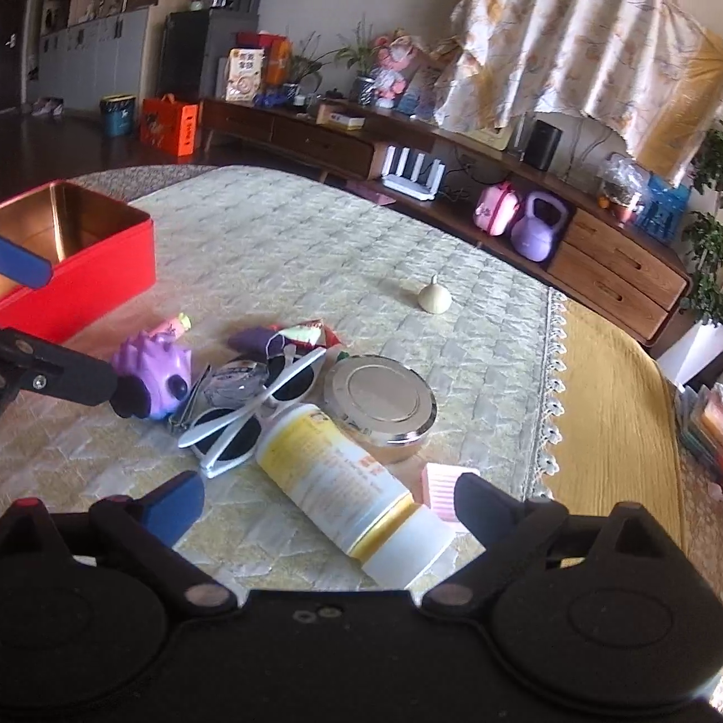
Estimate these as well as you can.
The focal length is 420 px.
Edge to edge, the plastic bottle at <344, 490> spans 4.3cm.
